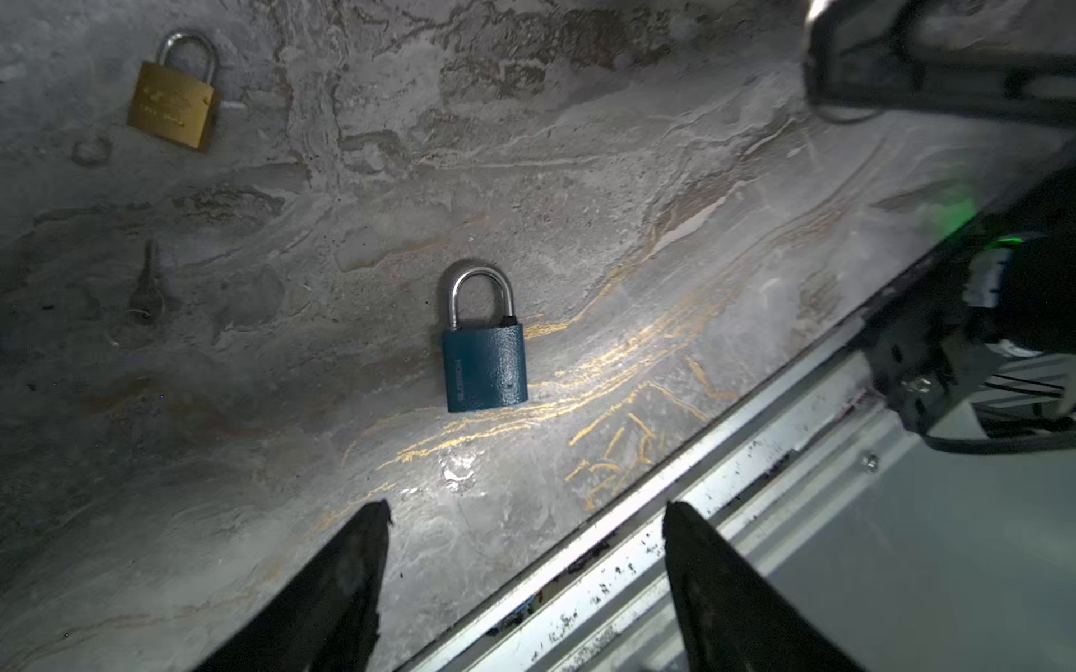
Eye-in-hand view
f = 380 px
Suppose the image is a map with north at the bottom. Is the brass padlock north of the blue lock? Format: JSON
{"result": "no"}
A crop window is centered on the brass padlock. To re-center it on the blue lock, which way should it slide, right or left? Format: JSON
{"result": "right"}
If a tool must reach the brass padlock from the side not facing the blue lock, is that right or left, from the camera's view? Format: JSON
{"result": "left"}
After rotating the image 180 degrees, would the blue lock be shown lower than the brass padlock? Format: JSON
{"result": "no"}
